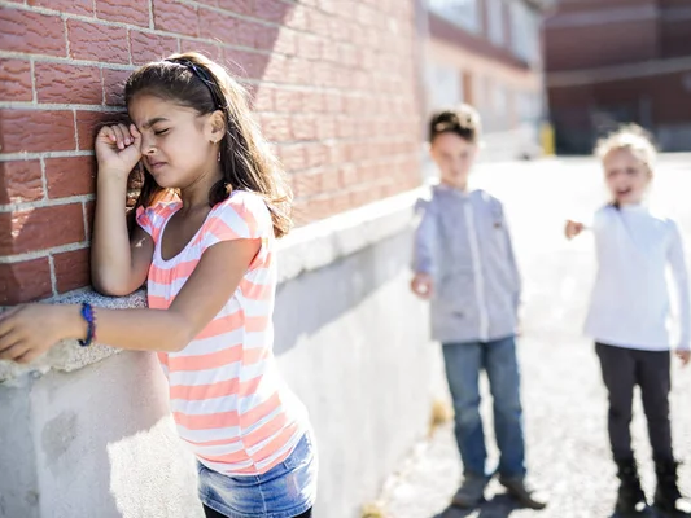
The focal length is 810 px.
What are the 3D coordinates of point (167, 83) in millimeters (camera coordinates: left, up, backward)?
(415, 410, -1884)

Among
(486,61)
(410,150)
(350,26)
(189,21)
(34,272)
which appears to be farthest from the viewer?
(486,61)

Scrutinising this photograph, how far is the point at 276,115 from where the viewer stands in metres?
2.96

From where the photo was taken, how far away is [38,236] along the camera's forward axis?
68.7 inches

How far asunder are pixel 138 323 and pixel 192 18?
1161mm

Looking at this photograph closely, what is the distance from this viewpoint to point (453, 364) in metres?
3.81

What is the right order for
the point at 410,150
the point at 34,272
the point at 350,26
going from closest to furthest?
the point at 34,272
the point at 350,26
the point at 410,150

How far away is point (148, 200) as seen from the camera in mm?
2128

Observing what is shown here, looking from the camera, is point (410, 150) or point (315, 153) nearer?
point (315, 153)

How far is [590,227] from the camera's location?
11.8 ft

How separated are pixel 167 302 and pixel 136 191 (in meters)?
0.37

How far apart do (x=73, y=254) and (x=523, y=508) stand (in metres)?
2.63

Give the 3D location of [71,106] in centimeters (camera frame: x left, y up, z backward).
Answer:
(63, 35, -185)

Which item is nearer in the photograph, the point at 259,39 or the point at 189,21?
the point at 189,21

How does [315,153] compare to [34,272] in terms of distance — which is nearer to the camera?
[34,272]

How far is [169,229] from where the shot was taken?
6.71 feet

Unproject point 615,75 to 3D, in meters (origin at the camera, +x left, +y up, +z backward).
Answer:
(-11.89, 8.09, -35.69)

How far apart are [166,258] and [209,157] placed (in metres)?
0.27

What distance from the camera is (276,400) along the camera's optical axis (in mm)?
2007

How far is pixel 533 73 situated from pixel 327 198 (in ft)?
96.3

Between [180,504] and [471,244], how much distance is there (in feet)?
6.53

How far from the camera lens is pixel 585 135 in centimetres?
3534

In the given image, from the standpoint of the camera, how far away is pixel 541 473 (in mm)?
4092
